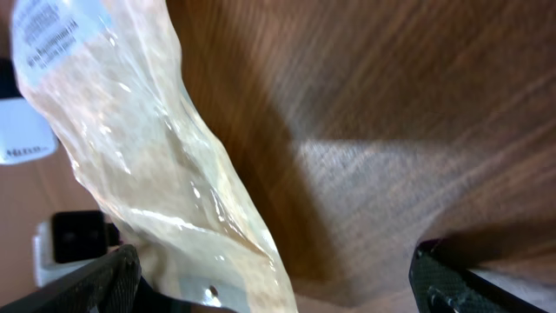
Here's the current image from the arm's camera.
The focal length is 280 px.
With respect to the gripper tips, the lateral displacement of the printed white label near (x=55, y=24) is 9.9 centimeters to the left.
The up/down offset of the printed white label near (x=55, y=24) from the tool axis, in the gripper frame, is 7.3 centimeters up.
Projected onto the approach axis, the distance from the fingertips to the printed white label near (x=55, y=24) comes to 6.5 centimeters.
